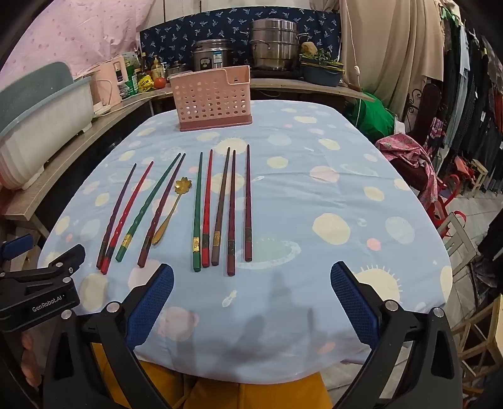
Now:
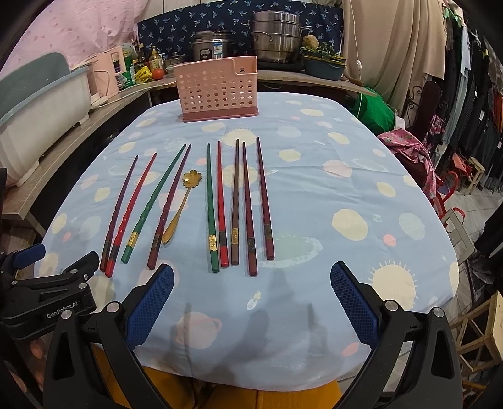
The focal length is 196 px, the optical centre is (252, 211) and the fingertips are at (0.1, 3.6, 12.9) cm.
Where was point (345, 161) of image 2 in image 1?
[333, 167]
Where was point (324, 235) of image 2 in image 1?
[304, 239]
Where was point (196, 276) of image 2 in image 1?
[180, 274]
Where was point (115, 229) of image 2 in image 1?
[112, 231]
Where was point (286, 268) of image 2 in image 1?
[263, 270]
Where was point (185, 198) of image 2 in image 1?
[176, 204]
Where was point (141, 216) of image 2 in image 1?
[135, 219]
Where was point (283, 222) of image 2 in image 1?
[264, 226]
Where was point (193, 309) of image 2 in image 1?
[175, 304]
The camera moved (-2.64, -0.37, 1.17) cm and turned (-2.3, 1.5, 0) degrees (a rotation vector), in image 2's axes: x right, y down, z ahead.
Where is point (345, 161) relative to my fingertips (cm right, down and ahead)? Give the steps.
Same point in image 1: (333, 167)
Lens distortion: too large to triangulate
Estimated depth: about 29.1 cm
Right of the camera: about 15.5 cm
Down from the camera: about -8.2 cm
From the fingertips = (right, down, depth) - fingertips = (15.5, -8.2, 29.1) - (0.1, 3.6, 12.9) = (15.4, -11.8, 16.2) cm
Would closing now pinch that exact spot? no
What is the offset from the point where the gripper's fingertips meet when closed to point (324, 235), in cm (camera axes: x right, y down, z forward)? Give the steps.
Same point in image 1: (304, 239)
Lens distortion: too large to triangulate
Estimated depth: about 20.1 cm
Right of the camera: about 7.8 cm
Down from the camera: about 2.6 cm
From the fingertips = (right, down, depth) - fingertips = (7.8, 2.6, 20.1) - (0.1, 3.6, 12.9) = (7.7, -1.0, 7.2) cm
Would closing now pinch that exact spot? no
